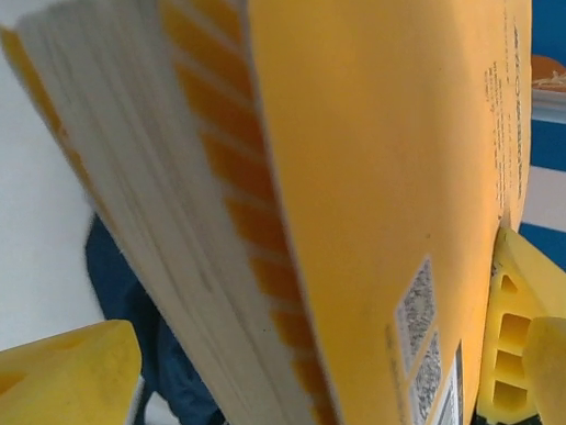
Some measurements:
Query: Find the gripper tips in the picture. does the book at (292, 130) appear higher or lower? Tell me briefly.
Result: The book at (292, 130) is higher in the picture.
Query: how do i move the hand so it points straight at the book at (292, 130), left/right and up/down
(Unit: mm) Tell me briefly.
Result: Adjust 5 millimetres to the left and 55 millimetres up.
